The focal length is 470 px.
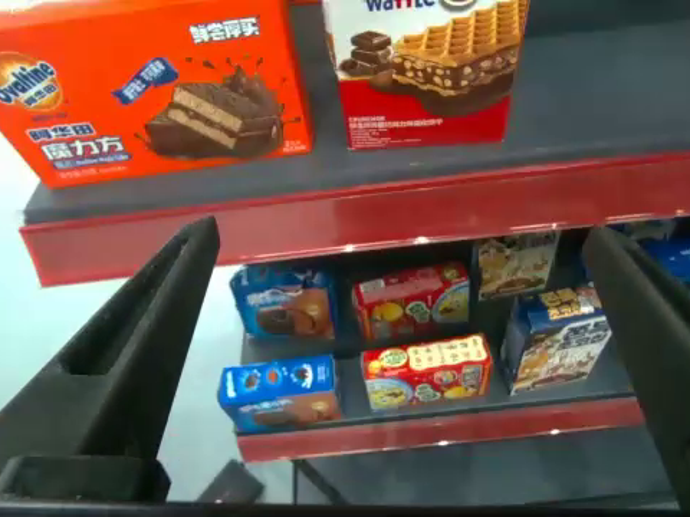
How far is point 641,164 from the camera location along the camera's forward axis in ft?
0.88

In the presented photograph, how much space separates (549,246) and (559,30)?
0.31m

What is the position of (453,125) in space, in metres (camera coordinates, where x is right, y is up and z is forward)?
(0.064, 0.079, 0.276)

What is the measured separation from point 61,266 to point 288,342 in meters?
0.40

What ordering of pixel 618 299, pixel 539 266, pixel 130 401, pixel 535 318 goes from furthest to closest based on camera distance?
pixel 539 266, pixel 535 318, pixel 618 299, pixel 130 401

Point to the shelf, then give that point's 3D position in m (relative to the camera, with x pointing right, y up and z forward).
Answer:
(378, 216), at (0.021, 0.025, 0.283)

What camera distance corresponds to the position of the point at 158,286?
10.1cm

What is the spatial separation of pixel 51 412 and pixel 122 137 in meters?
0.24

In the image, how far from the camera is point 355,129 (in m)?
0.28

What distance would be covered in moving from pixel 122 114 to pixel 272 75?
87 millimetres

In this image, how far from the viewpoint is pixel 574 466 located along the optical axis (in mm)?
864

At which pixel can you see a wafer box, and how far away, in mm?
(429, 65), 247 mm

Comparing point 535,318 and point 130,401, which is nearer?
point 130,401

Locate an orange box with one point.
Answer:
(120,86)

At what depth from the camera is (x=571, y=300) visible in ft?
1.61

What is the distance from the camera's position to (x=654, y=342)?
93 mm

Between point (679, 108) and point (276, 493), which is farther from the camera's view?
point (276, 493)

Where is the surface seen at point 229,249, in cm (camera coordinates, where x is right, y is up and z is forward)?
(-7.0, 0.6, 29.2)

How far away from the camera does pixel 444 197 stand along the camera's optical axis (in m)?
0.28

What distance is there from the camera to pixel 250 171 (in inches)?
11.53
